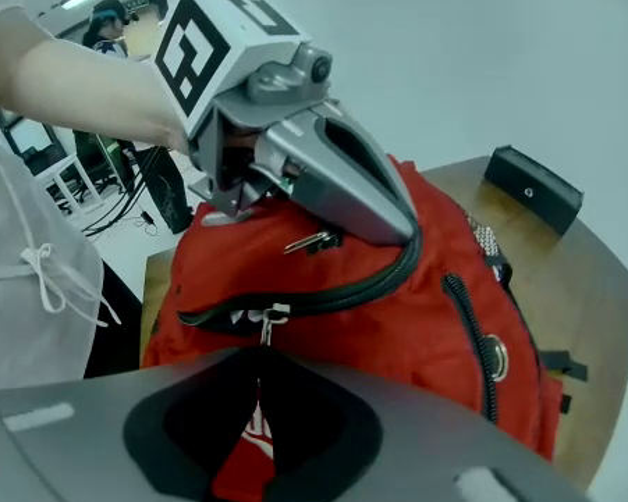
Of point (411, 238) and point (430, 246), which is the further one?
point (430, 246)

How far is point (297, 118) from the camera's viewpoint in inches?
4.08

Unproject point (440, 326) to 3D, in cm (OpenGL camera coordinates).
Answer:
(7.2, -4.1, -11.1)

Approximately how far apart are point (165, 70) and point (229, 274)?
0.467 ft

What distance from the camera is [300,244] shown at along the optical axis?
0.492 ft

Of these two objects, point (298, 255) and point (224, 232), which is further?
point (224, 232)

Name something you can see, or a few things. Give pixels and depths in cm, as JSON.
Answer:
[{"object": "curved zipper", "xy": [304, 299], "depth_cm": 12.1}]

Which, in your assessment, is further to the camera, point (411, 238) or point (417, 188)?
point (417, 188)

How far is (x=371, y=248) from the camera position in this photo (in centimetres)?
13.0

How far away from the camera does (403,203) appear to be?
12.2 centimetres

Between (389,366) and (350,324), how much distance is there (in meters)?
0.031

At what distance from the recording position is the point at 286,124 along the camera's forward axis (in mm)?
97

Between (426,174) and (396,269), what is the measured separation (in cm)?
47.7

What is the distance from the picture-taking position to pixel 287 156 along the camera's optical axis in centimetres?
9.8

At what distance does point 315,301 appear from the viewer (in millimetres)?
119

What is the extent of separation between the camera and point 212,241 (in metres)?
0.177

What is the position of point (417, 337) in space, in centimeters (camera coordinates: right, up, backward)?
(5.7, -4.6, -10.8)

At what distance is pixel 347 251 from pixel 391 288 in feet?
0.117
